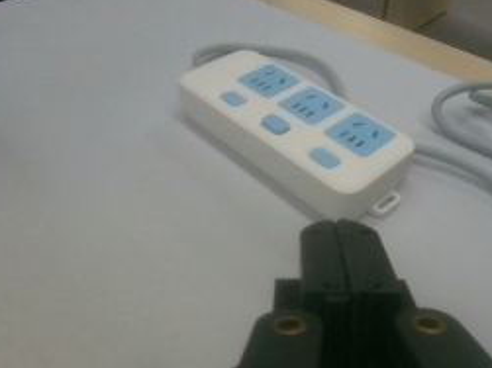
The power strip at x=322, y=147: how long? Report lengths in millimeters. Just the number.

172

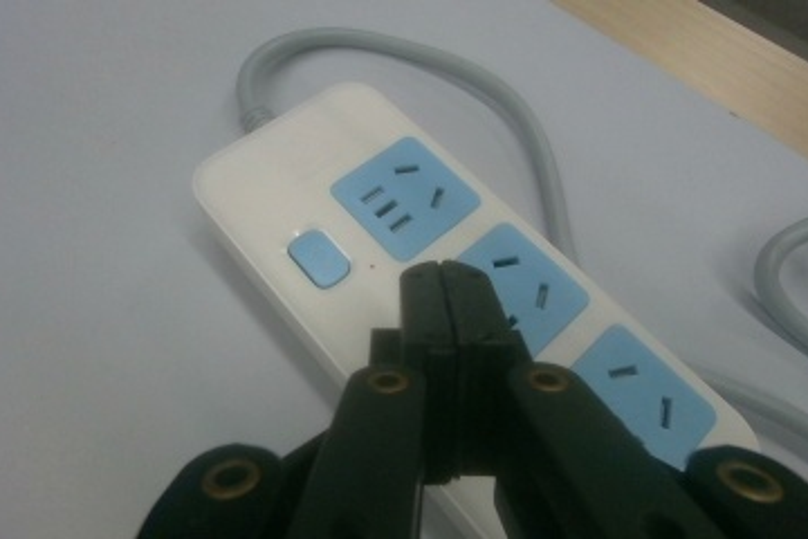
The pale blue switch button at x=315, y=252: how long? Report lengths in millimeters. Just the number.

17

